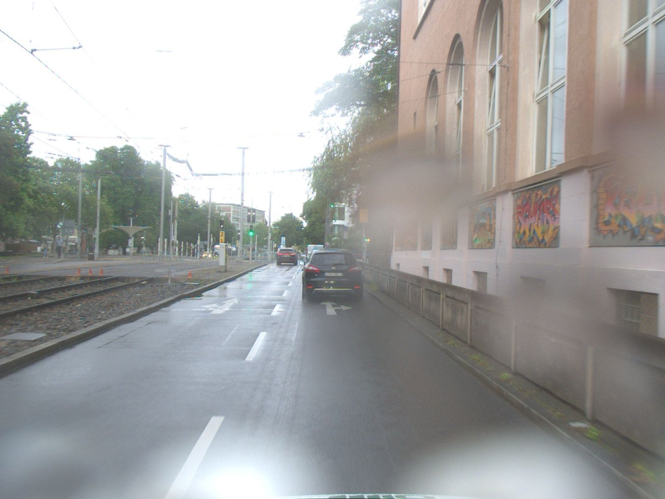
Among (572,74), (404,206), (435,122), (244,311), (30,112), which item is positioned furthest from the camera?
(30,112)

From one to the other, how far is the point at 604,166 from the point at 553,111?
17.0ft

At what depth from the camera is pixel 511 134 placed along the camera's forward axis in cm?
1522

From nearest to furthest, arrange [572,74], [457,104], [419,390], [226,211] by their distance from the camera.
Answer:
[419,390] → [572,74] → [457,104] → [226,211]

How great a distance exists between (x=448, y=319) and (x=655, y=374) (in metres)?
7.03

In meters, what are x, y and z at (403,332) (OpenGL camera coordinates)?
(1.30, -1.43, -12.23)

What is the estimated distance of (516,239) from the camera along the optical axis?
14884 millimetres

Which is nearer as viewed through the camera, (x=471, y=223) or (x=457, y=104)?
(x=471, y=223)

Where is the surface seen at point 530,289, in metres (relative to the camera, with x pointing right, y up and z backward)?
(4.20, -0.80, -14.19)

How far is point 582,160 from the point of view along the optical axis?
1081 cm

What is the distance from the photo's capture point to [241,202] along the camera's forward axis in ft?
232

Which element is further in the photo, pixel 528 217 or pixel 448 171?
pixel 448 171

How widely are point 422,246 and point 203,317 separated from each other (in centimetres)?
1475

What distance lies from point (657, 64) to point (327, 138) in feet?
156

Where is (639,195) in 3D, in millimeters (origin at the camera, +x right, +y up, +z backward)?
(4282, 724, -9280)

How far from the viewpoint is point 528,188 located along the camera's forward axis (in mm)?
14115

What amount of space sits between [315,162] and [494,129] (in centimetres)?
3806

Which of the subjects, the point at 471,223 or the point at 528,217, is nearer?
the point at 528,217

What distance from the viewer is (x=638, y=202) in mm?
9315

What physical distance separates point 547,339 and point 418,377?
5.89 ft

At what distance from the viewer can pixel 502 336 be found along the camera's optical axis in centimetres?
830

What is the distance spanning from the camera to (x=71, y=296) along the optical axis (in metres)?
19.6

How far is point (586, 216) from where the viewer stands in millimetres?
10833
